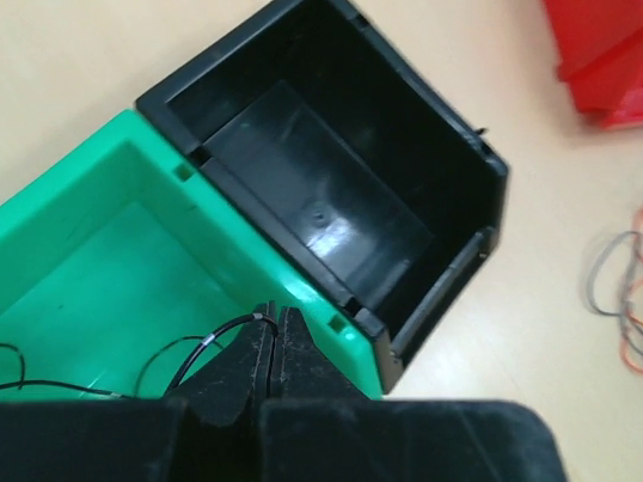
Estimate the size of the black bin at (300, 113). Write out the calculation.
Real size ~ 17.8 cm
Opposite edges: (231, 33), (458, 290)
Size in pixels = sqrt((458 - 231)**2 + (290 - 33)**2) = 343 px
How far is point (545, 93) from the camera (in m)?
0.365
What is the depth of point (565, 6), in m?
0.361
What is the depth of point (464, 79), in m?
0.345
